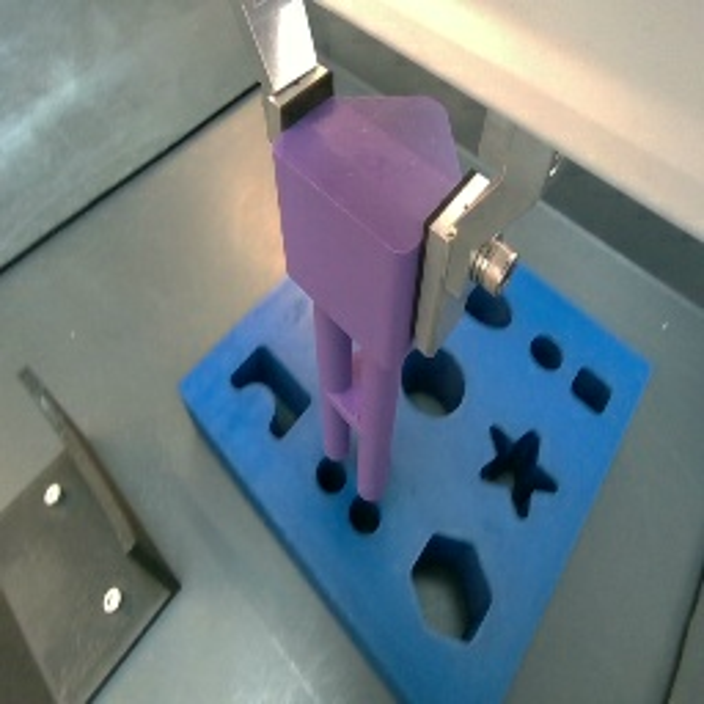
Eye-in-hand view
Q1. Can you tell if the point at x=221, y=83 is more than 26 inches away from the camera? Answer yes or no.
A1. No

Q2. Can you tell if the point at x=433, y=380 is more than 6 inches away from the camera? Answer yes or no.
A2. Yes

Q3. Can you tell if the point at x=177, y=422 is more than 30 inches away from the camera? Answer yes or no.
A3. No

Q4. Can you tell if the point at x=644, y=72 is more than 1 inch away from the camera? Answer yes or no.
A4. Yes

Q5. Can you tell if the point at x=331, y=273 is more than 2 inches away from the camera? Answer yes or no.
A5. Yes

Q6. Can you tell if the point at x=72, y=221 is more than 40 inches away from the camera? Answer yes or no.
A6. No

